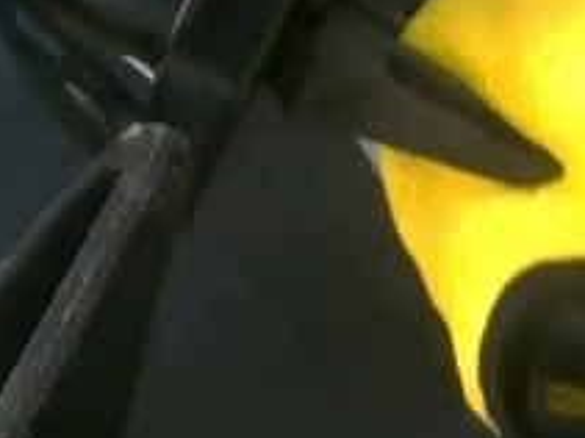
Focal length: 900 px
1. Where along the depth axis is point (239, 284), counting from the camera?
440 mm
2. Where along the depth axis is point (547, 79), counting from the camera?
219 mm
3. Where along the depth axis is point (525, 389), counting from the camera?
225 mm
